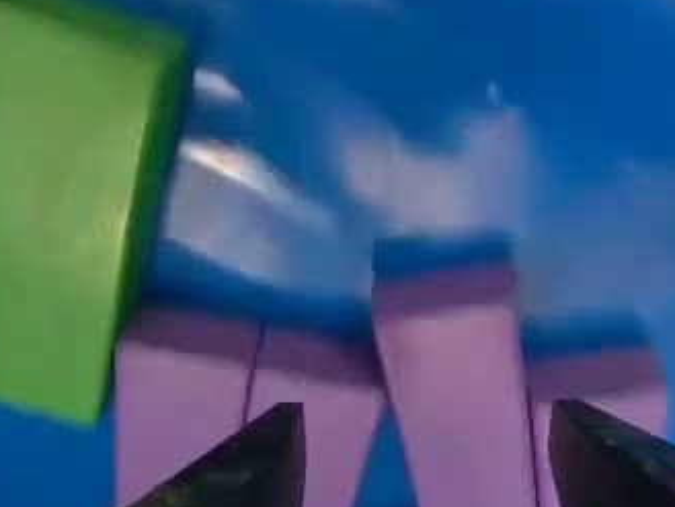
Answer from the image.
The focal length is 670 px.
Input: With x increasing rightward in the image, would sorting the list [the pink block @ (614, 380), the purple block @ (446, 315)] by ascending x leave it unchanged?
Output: No
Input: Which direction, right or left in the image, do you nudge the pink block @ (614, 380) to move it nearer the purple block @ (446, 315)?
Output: Left
